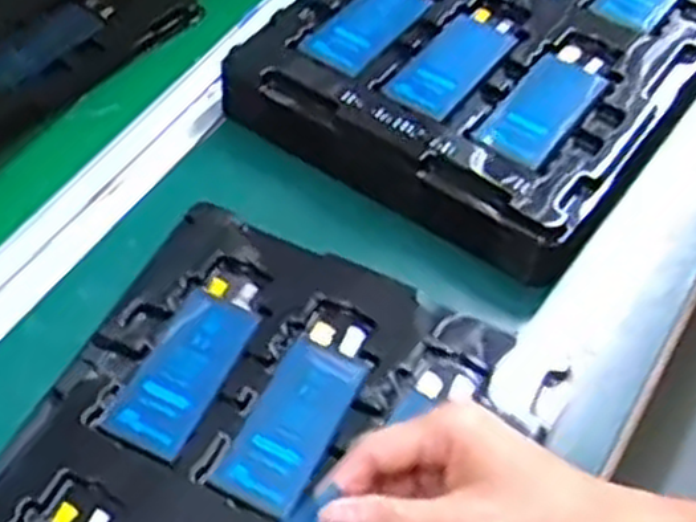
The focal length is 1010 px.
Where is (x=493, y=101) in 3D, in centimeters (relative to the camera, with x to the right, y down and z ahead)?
(8.5, -9.4, 59.9)

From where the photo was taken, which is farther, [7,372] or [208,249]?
[208,249]

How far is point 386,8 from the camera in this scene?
2.129 feet

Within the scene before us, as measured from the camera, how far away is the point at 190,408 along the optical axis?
0.501 m

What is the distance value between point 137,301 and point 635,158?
295mm

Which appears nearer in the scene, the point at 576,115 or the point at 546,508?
the point at 546,508

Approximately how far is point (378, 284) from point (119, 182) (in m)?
0.171

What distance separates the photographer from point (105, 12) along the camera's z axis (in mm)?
681

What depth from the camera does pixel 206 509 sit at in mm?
471

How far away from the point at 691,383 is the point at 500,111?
1411 millimetres

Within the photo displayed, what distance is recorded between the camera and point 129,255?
21.71 inches

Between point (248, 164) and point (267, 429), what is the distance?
0.186 meters

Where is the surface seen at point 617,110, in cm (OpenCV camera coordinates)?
(15.5, -8.7, 59.6)

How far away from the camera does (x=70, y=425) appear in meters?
0.484

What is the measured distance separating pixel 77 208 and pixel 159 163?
56 millimetres

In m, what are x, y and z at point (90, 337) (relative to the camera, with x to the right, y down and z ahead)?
(-0.135, 0.040, 0.517)

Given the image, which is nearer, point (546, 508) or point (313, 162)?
point (546, 508)

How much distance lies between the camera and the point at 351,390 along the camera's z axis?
51.4cm

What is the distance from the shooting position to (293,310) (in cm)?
54.0

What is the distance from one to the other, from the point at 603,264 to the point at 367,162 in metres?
0.403

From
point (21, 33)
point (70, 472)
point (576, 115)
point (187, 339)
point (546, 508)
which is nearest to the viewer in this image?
point (546, 508)

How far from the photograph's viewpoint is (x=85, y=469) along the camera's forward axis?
475 millimetres

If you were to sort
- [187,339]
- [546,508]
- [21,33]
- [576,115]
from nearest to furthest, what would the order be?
[546,508] < [187,339] < [576,115] < [21,33]
